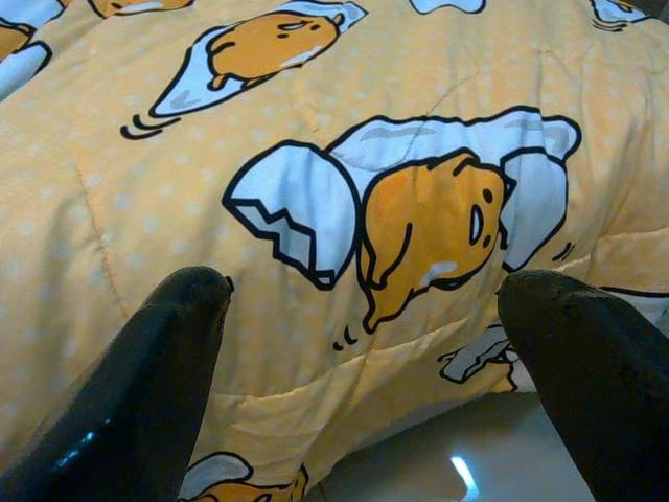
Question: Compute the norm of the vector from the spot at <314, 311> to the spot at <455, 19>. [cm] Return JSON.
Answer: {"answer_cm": 36.5}

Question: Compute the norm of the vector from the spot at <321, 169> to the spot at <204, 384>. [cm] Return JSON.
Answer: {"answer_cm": 26.0}

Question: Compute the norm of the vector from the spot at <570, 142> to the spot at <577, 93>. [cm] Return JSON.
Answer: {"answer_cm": 5.7}

